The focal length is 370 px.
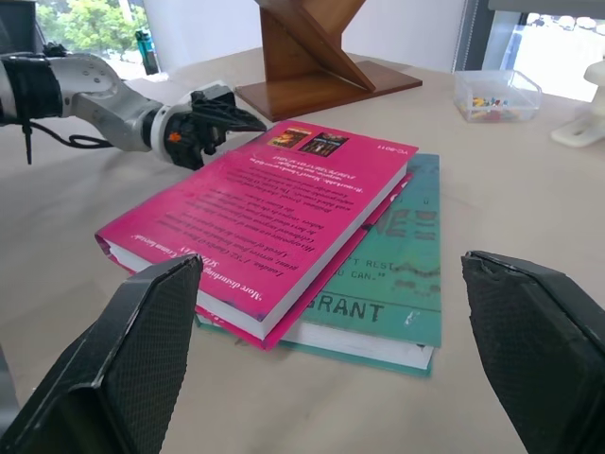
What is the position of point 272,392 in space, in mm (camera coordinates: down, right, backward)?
(99, -15, -224)

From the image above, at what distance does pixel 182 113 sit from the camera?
36.9cm

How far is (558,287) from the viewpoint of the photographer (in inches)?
2.80

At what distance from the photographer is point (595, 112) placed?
0.408 meters

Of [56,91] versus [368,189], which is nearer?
[368,189]

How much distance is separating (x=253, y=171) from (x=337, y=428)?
211 mm

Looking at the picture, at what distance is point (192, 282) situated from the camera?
9.3 cm

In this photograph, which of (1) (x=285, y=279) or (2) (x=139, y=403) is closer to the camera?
(2) (x=139, y=403)

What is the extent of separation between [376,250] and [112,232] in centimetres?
19.5

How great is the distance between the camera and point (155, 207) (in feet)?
0.961

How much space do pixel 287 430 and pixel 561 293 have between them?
178mm

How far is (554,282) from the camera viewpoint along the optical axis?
0.073 metres

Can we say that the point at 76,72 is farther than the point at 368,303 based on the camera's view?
Yes

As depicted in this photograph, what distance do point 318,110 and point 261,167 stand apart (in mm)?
276

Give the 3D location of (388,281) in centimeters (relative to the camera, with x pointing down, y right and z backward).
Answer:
(3.6, 6.2, -25.2)

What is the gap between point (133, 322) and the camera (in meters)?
0.065

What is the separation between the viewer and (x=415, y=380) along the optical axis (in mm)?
224

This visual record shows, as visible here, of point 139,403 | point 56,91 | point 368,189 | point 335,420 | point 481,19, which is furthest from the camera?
point 481,19

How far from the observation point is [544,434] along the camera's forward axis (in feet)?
0.218

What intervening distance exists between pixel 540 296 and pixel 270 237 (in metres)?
0.194

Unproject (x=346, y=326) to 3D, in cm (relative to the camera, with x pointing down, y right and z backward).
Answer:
(5.9, 3.0, -22.5)

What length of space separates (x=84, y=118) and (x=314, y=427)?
1.230 feet

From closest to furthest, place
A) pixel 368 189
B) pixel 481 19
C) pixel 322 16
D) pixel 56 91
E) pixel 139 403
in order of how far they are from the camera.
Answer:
pixel 139 403 < pixel 368 189 < pixel 56 91 < pixel 322 16 < pixel 481 19
